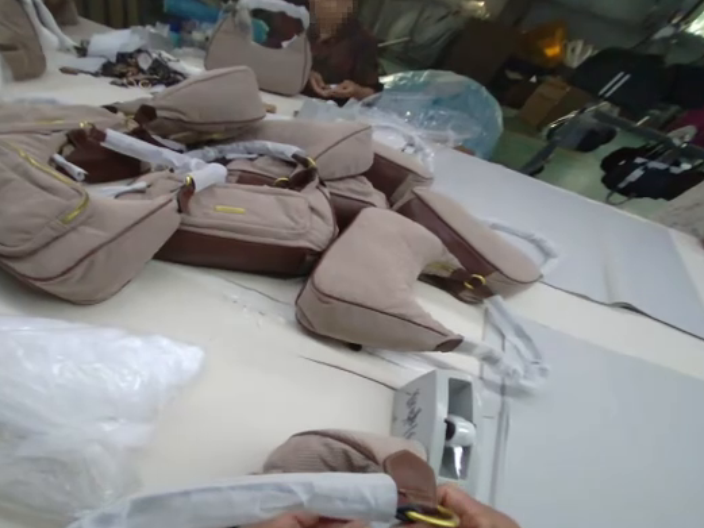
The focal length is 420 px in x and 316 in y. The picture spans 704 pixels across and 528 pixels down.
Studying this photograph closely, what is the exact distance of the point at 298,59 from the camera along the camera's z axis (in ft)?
4.538

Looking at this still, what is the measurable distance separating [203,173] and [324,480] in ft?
1.877

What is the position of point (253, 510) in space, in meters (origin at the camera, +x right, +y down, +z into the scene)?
(-0.046, 0.156, 0.180)

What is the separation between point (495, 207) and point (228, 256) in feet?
2.728

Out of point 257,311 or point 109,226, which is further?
point 257,311

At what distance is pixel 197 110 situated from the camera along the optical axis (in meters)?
0.732

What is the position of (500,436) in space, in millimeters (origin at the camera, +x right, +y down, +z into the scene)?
(194, 301, 551)

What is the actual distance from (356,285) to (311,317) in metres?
0.089

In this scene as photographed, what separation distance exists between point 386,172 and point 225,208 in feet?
1.552

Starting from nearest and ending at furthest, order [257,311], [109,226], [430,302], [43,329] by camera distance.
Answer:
[43,329] < [109,226] < [257,311] < [430,302]

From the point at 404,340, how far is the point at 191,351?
0.890 feet

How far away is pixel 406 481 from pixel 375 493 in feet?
0.170

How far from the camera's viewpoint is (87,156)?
66.2 centimetres

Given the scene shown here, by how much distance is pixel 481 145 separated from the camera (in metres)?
3.298

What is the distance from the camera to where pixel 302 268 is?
2.097 ft

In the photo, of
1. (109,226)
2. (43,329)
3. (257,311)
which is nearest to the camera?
(43,329)

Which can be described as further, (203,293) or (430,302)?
(430,302)

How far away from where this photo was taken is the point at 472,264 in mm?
770

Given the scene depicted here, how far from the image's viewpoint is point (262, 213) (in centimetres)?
61.4

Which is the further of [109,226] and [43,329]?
[109,226]

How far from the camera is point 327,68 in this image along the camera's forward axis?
1648 millimetres

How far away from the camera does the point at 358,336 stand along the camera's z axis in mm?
557

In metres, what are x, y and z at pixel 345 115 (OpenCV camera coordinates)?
(-0.026, -0.563, 1.306)
